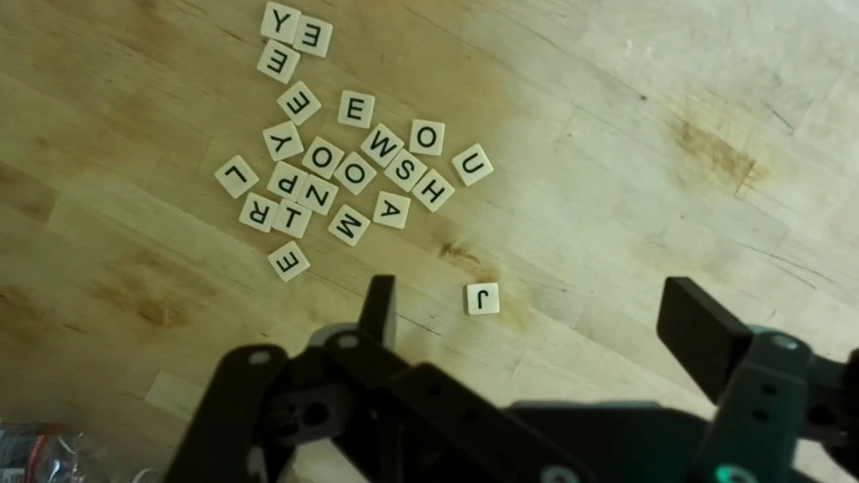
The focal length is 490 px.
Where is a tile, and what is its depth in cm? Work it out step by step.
Position in the image: (356, 173)
Opposite edges: (342, 161), (366, 184)
Span in pixels = √((366 − 342)² + (184 − 161)²) = 33 px
Real span ≈ 1.9 cm
Distance from the camera = focal length × real span / span in pixels = 490 × 1.9 / 33 = 28.2 cm
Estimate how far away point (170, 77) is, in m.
0.280
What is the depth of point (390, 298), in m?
0.142
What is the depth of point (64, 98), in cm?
28.1
